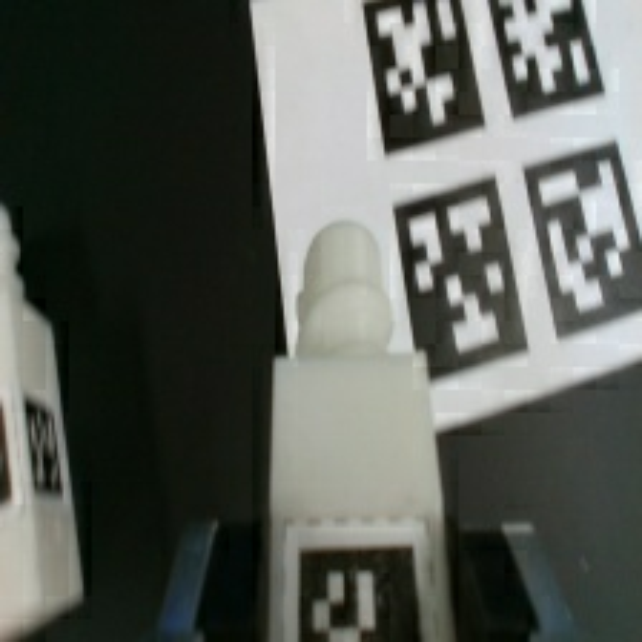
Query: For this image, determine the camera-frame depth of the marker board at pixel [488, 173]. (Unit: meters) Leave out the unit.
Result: 0.206
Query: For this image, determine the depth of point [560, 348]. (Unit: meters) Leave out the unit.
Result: 0.194
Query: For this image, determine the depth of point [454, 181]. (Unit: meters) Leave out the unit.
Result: 0.204
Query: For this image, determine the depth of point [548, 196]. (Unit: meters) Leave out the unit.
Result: 0.206
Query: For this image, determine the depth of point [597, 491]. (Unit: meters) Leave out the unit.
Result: 0.185
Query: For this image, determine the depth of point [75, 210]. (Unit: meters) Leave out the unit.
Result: 0.191
